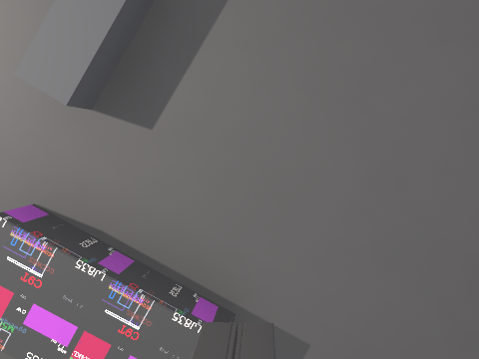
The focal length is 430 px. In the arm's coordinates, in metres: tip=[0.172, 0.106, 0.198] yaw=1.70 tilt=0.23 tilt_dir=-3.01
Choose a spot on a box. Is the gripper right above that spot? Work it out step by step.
Box: at (75, 295)
Going straight down, the gripper lands at: (260, 238)
Gap right in the image ≈ -0.093 m
Gap up in the image ≈ -0.021 m
Image right, in the arm's axes = (cos(yaw), sin(yaw)) = (cos(1.70), sin(1.70)) = (-0.129, 0.992)
Image up, in the arm's axes = (-sin(yaw), cos(yaw)) = (-0.992, -0.129)
Move = gap right * image right + gap up * image up = -0.093 * (-0.129, 0.992) + (-0.021) * (-0.992, -0.129) = (0.033, -0.090) m
Target = tip + move = (0.172, 0.106) + (0.033, -0.090) = (0.205, 0.016) m
Length of the move = sqrt(0.033^2 + (-0.090)^2) = 0.096 m
Lined up (within 0.02 m)? 0.096 >= 0.02, so no
